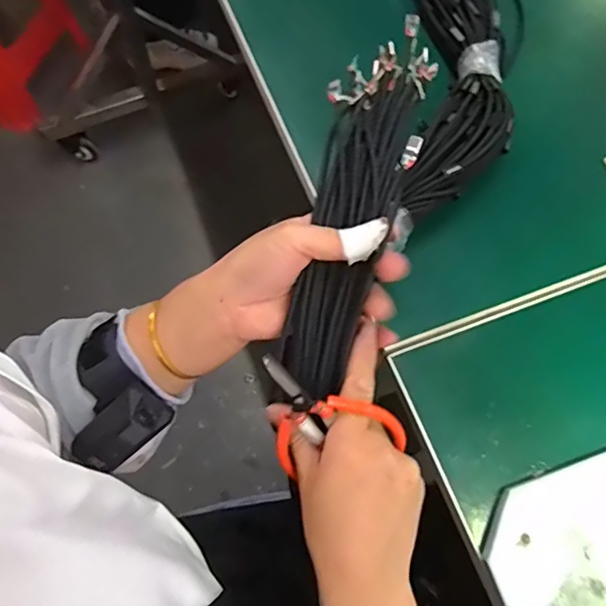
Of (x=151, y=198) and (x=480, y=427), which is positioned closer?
(x=480, y=427)

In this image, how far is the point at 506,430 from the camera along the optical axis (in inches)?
15.75

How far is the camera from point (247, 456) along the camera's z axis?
1106mm

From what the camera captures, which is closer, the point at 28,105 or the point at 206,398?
the point at 206,398

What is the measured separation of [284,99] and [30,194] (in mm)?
880

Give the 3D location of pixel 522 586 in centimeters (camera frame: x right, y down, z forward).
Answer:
(14.5, 18.7, 34.9)

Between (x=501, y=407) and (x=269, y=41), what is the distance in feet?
2.311

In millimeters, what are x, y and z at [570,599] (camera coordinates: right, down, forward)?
(176, 195, 347)

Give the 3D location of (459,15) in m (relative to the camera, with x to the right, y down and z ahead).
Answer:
(0.155, -0.285, 0.521)

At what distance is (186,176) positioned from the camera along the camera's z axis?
162.1cm

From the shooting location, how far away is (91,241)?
153.7 cm

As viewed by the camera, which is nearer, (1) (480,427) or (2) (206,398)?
(1) (480,427)

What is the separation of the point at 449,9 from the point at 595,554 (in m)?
0.498

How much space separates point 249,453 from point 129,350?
2.680ft

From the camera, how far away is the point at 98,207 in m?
1.484

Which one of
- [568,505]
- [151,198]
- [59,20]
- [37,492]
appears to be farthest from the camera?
[151,198]

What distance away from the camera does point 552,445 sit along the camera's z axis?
393 mm

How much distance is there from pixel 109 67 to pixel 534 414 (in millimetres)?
1335

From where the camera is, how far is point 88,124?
1.293m

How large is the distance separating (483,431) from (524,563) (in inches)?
3.56

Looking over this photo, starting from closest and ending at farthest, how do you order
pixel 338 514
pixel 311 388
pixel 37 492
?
pixel 37 492, pixel 338 514, pixel 311 388

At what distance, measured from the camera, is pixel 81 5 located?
62.57 inches

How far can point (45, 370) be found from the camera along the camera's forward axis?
0.347 metres
